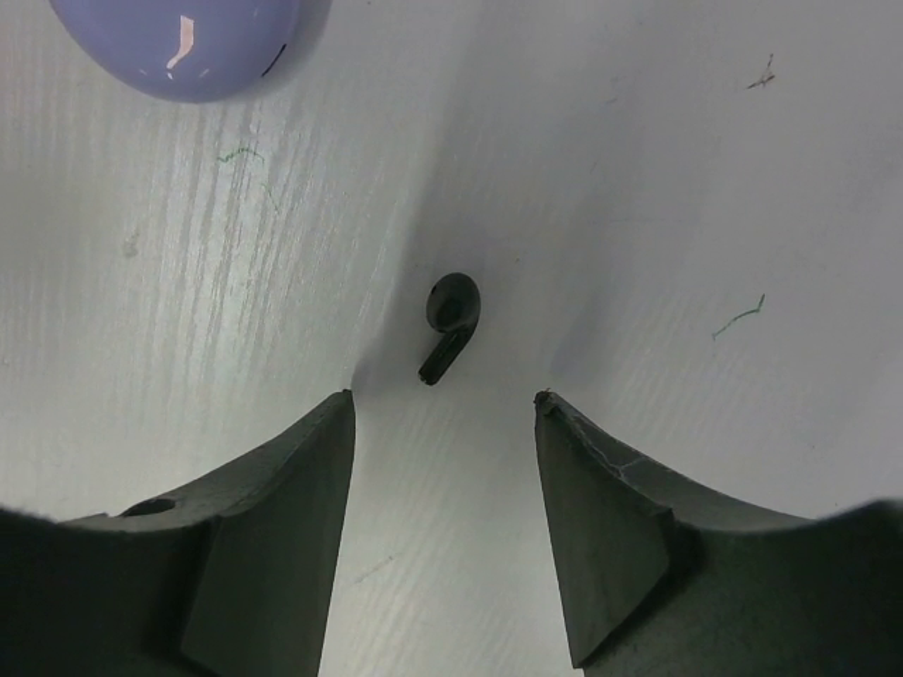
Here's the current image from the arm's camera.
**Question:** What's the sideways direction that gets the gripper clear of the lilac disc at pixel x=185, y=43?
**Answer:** Right.

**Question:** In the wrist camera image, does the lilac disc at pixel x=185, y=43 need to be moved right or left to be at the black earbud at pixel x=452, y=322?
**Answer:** Right.

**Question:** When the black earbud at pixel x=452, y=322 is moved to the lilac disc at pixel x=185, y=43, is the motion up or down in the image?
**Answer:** Up.

